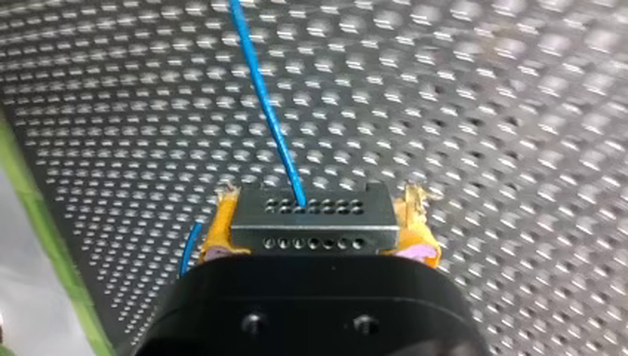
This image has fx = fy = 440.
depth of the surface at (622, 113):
21.9 centimeters.
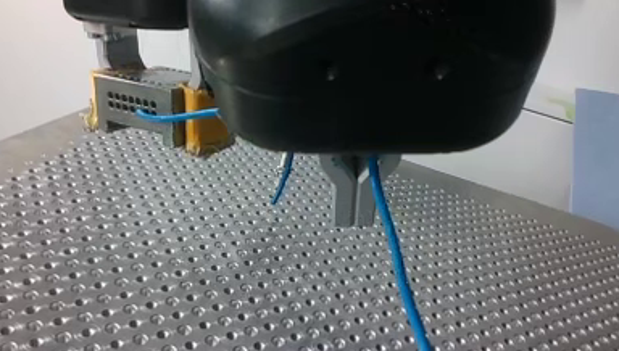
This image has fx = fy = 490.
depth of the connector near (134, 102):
21.1 centimeters.
